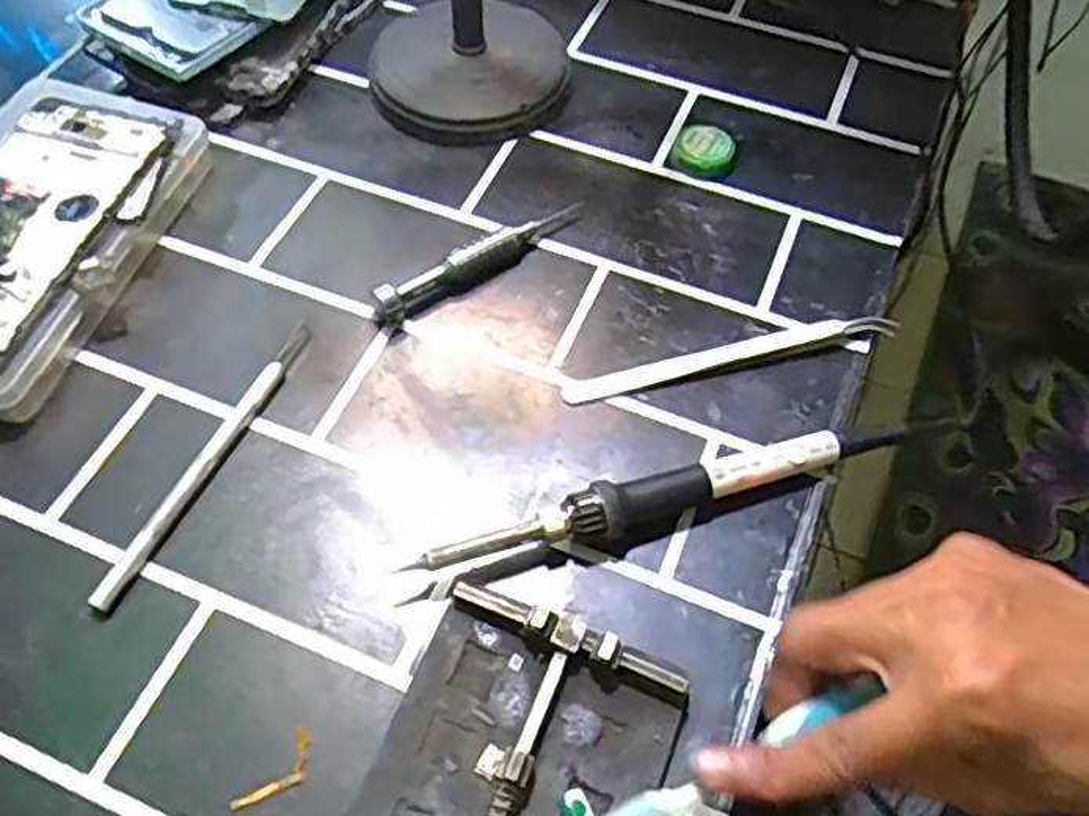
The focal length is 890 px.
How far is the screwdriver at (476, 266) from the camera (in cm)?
41.3
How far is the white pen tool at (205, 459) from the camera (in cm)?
35.6
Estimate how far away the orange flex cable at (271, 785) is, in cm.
29.3
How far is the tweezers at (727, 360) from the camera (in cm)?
39.0
